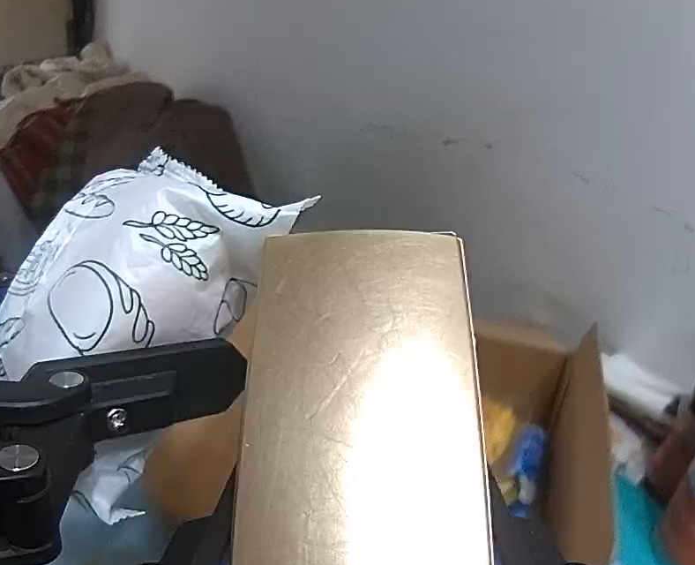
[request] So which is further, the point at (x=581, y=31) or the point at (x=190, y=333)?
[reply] the point at (x=581, y=31)
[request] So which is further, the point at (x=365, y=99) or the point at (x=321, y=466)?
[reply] the point at (x=365, y=99)
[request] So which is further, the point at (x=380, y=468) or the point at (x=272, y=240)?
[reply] the point at (x=272, y=240)
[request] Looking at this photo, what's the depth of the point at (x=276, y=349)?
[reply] ~4.5 inches
